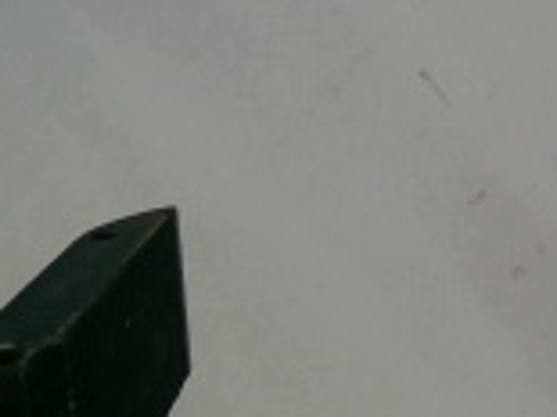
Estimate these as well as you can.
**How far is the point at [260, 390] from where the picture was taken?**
Roughly 26.2 cm.

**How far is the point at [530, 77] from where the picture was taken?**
Roughly 25.0 cm.

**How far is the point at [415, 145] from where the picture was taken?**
Roughly 25.7 cm.

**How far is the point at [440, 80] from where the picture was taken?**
Roughly 25.7 cm.

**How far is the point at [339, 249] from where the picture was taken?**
Roughly 25.9 cm.

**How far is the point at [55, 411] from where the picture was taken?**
Roughly 7.2 cm.

